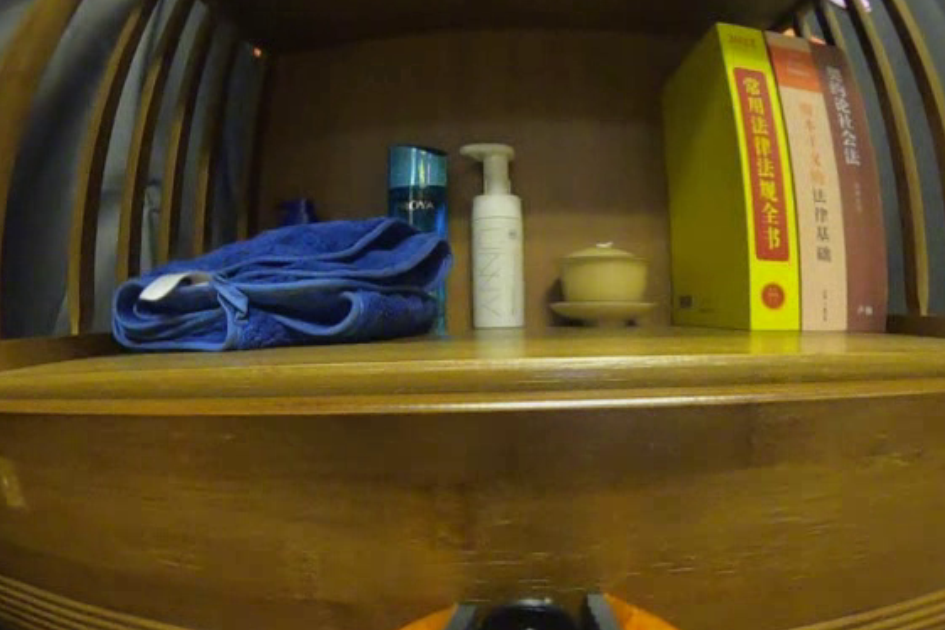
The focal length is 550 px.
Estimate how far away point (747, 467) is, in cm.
14.5
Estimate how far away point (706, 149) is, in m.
0.39
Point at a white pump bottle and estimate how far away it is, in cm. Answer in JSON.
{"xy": [499, 229], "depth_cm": 45.5}
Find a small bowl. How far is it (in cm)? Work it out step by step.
Pixel: (605, 272)
Endpoints: (561, 272), (646, 272)
Span in the image = 646 - 561 = 85 px
True span ~ 7.1 cm
Depth = focal length * true span / span in the image = 550 * 7.1 / 85 = 45.9 cm
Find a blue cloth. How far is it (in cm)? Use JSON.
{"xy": [336, 280], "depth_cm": 25.5}
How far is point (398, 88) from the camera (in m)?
0.47
